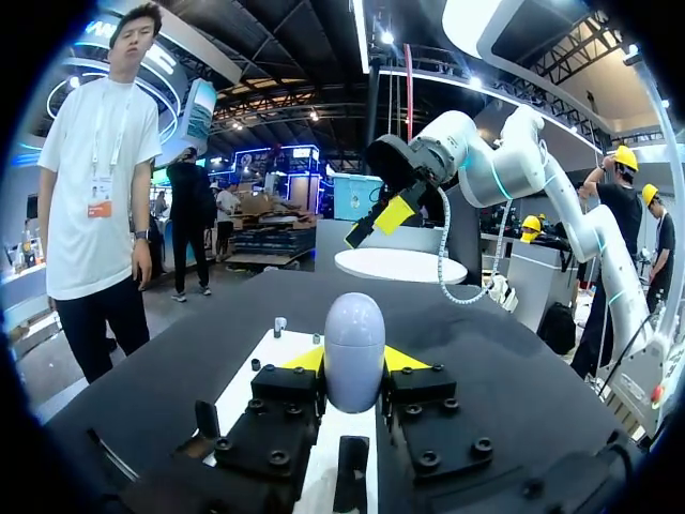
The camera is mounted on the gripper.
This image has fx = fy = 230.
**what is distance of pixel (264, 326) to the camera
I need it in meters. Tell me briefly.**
Pixel (264, 326) is at a depth of 0.34 metres.

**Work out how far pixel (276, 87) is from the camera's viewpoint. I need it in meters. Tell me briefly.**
The camera's distance to pixel (276, 87) comes out to 4.49 metres.

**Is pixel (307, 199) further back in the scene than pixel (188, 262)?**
Yes.

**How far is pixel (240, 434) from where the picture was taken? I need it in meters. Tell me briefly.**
The camera is separated from pixel (240, 434) by 0.05 metres.

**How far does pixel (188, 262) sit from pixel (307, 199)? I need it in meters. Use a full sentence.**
The segment joining pixel (307, 199) and pixel (188, 262) has a length of 3.44 metres.

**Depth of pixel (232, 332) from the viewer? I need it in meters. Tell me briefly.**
Pixel (232, 332) sits 0.31 metres from the camera.

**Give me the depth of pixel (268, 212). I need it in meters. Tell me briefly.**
Pixel (268, 212) is at a depth of 3.02 metres.

